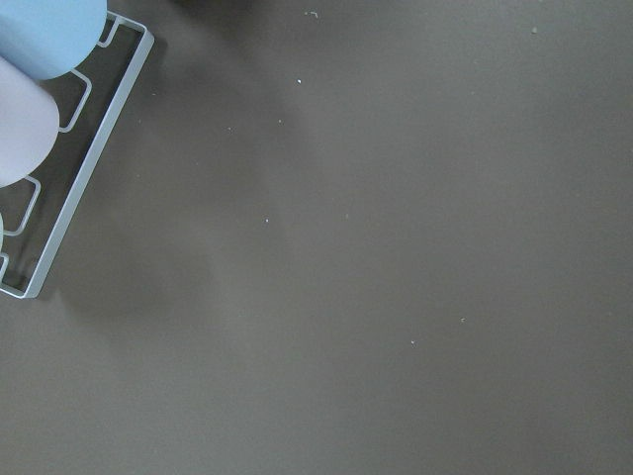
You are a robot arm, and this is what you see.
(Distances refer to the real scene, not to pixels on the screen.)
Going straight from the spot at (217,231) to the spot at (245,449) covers one hundred sixty millimetres.
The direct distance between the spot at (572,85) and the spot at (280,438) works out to three hundred thirty-four millimetres.
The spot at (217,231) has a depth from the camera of three hundred forty-five millimetres.
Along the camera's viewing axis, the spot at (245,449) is three hundred thirty millimetres out.
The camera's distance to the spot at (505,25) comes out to three hundred forty-five millimetres.
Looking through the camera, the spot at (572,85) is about three hundred thirty-eight millimetres away.
